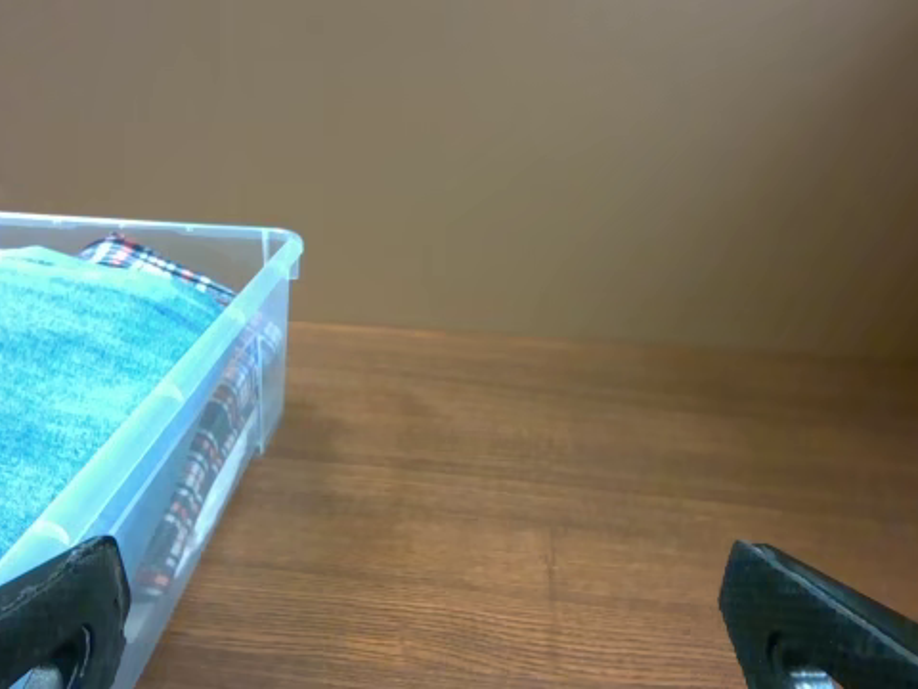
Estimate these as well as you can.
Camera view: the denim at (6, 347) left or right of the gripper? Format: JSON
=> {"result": "left"}
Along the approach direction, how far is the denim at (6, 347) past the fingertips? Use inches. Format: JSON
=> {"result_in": 6.3}
